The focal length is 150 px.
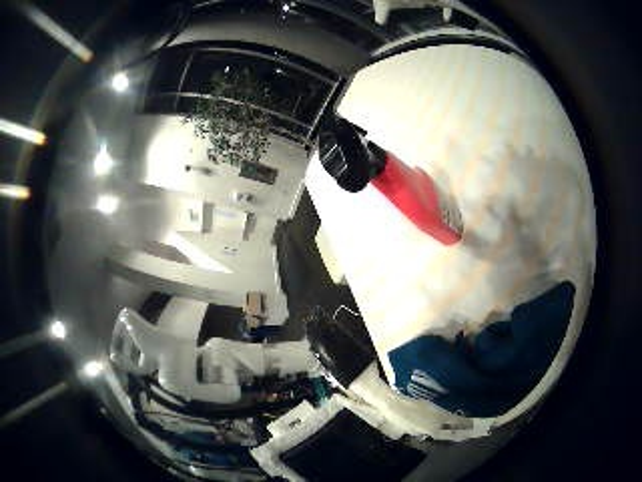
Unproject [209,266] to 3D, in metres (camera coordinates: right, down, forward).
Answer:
(-2.911, 0.730, 3.456)

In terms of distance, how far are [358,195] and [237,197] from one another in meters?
3.096

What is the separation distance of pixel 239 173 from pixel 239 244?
190.0 cm

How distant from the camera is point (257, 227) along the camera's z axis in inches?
144.47

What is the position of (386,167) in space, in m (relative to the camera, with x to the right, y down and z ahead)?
(0.059, -0.062, 0.119)

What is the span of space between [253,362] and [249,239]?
12.744 feet

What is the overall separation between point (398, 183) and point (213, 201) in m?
3.711

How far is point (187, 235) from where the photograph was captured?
10.188 ft

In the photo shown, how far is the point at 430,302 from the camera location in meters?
0.229

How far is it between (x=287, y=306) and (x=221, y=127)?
3.042 m

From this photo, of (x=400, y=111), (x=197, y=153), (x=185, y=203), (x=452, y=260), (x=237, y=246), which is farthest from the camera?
(x=237, y=246)

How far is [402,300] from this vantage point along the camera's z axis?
283 mm

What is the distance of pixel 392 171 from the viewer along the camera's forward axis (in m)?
0.120

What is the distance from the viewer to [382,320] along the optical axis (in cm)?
31.2

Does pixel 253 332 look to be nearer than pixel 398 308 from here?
No

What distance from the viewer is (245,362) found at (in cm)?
28.8

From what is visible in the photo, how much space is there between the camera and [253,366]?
0.948 ft

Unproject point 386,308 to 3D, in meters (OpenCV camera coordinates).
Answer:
(0.154, 0.159, 0.311)

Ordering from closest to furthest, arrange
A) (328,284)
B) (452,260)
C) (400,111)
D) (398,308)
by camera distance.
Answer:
(452,260) → (398,308) → (400,111) → (328,284)

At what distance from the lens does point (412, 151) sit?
0.318 m

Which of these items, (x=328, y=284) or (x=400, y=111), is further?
(x=328, y=284)

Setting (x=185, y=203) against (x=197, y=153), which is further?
(x=185, y=203)

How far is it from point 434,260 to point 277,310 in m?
2.933
